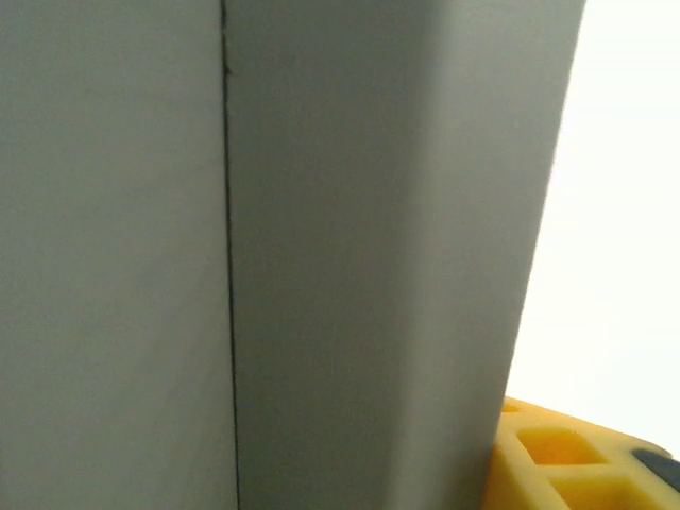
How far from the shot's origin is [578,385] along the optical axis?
19.8 centimetres

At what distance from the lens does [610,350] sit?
19.3 centimetres

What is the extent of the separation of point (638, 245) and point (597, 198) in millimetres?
35

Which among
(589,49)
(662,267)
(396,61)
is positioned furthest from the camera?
(589,49)

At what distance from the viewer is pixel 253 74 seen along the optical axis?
43mm

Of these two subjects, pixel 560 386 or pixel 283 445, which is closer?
pixel 283 445

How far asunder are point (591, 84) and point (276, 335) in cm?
27.8

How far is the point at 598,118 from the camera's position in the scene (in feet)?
0.777

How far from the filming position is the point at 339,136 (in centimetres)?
4.1

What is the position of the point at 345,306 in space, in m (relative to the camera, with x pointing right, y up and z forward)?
(0.001, -0.006, 0.046)

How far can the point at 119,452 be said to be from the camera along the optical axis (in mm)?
31

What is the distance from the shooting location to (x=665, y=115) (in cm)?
20.5

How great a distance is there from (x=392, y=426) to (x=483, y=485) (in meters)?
0.028

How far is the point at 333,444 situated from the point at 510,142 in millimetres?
42

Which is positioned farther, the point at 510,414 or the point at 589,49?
the point at 589,49

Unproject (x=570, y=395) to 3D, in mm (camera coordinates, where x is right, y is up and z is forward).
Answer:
(113, -68, 200)

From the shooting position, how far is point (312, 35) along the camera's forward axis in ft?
0.129

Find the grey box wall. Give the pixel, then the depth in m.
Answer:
(319, 255), 0.045 m
